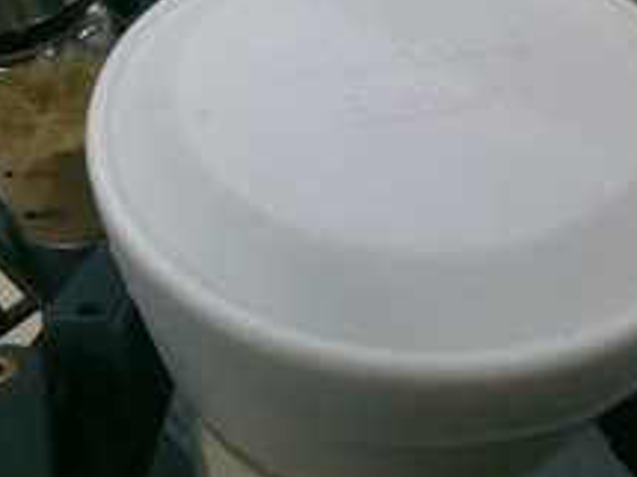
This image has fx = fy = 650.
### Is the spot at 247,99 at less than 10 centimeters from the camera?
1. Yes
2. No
1

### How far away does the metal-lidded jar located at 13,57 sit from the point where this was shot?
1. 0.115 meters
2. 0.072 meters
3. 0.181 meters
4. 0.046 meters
3

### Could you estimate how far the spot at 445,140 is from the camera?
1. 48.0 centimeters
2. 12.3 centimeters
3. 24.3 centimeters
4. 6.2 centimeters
4

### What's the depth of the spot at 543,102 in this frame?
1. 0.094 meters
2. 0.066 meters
2

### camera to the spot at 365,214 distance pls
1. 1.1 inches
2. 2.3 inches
2

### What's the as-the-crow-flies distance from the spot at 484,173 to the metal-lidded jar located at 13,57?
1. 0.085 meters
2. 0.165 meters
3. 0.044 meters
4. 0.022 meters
2

